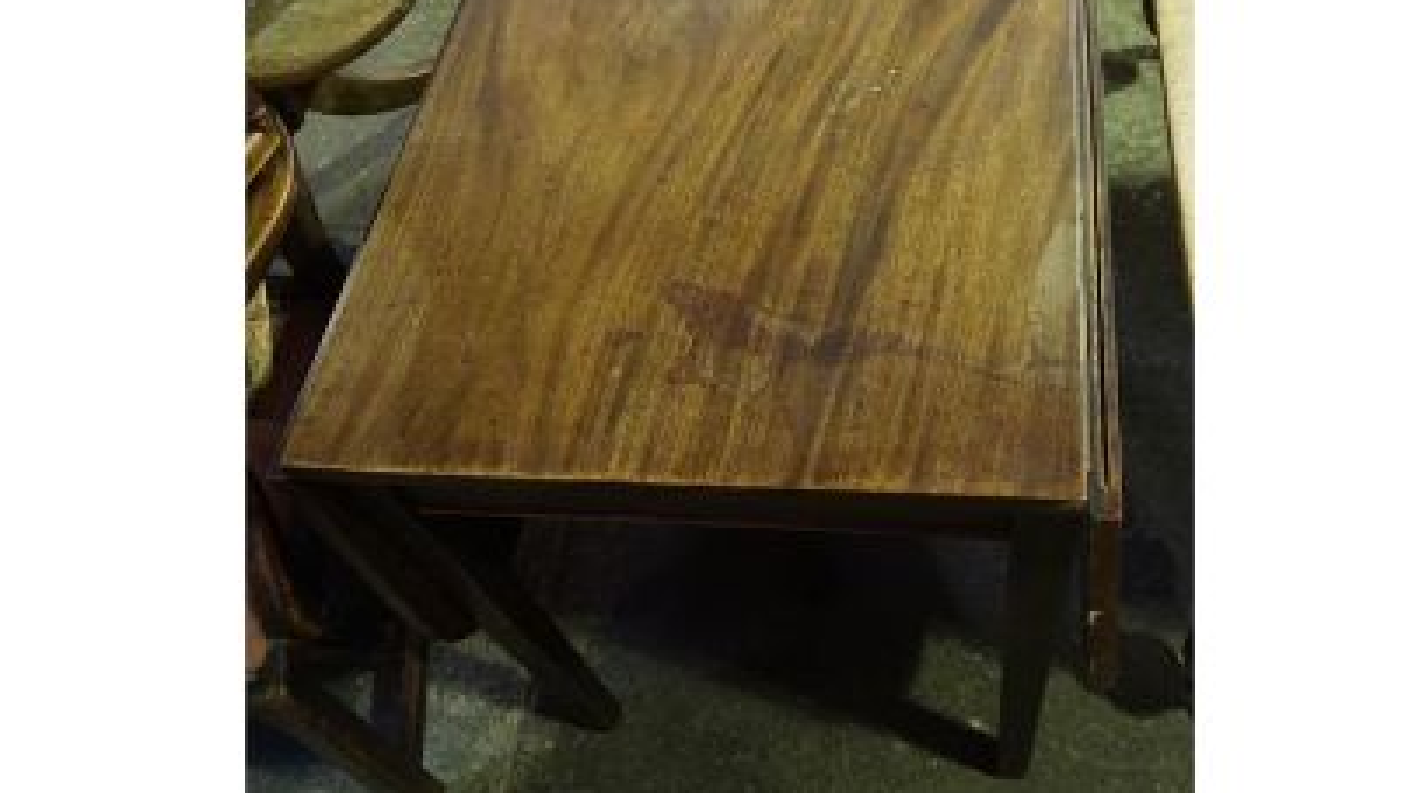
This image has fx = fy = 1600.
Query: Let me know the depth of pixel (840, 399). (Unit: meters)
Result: approx. 1.46 m
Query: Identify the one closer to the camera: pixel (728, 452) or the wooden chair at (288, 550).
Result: pixel (728, 452)
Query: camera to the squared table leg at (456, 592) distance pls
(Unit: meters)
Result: approx. 1.79 m
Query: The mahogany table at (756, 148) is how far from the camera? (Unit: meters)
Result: approx. 1.66 m
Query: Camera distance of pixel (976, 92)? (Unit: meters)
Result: approx. 1.67 m
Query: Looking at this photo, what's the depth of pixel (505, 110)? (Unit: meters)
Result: approx. 1.77 m
